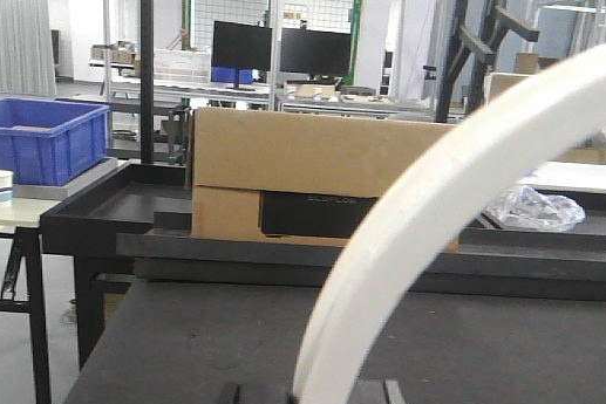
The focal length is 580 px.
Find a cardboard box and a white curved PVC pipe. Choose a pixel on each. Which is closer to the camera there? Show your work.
Cardboard box: at (293, 178), depth ~ 93.1 cm
White curved PVC pipe: at (556, 108), depth ~ 7.9 cm
Compare the depths: 7.9 < 93.1
Closer to the camera: white curved PVC pipe
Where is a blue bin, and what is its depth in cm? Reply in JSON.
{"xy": [48, 141], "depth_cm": 140.9}
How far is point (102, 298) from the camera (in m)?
1.474
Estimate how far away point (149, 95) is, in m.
1.799
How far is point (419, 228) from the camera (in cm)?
8.2
